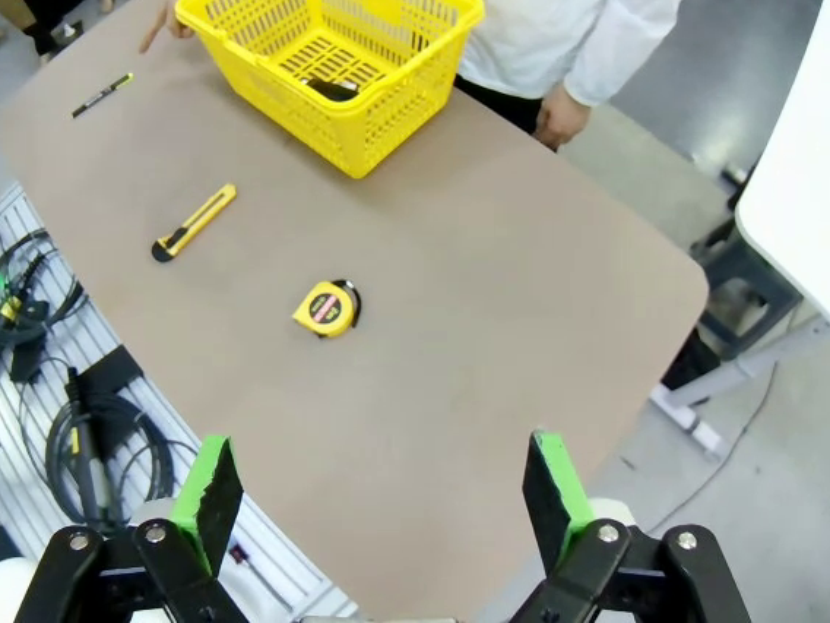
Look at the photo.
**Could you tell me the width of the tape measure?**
Close to 6.7 cm.

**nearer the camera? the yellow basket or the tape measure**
It's the tape measure.

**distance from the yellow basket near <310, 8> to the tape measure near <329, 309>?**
Roughly 50.9 cm.

